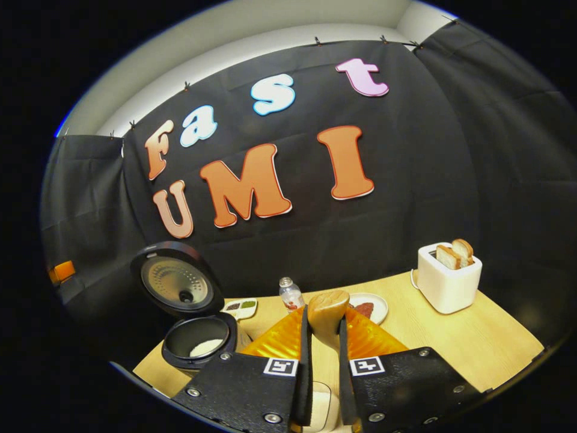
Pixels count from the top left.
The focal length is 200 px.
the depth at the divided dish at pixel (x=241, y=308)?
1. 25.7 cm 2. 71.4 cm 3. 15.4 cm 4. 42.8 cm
2. 71.4 cm
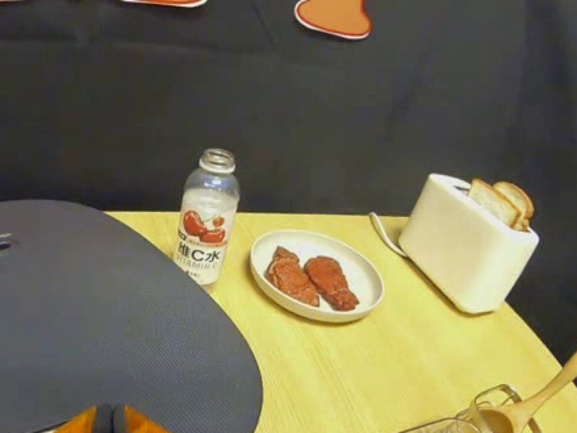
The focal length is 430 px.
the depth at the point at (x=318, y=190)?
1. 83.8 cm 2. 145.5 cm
1. 83.8 cm
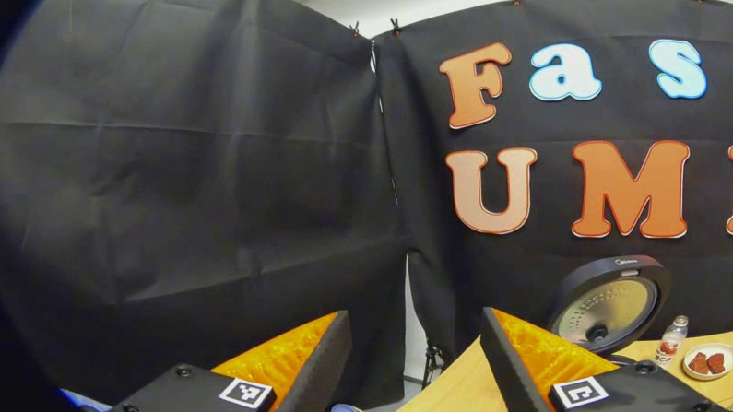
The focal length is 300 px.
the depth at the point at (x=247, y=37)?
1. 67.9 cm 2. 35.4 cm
1. 67.9 cm
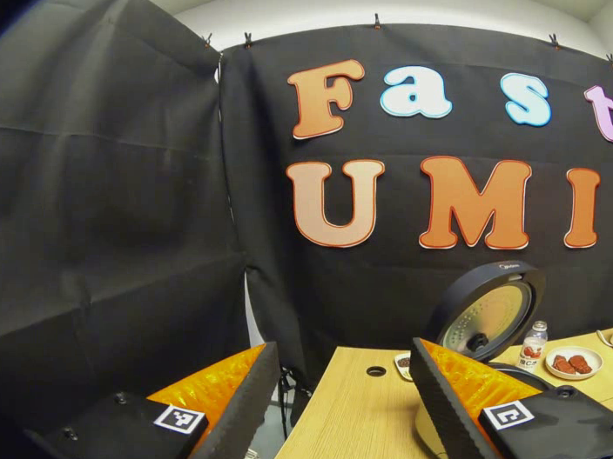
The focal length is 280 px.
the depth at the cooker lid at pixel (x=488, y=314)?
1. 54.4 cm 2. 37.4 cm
2. 37.4 cm
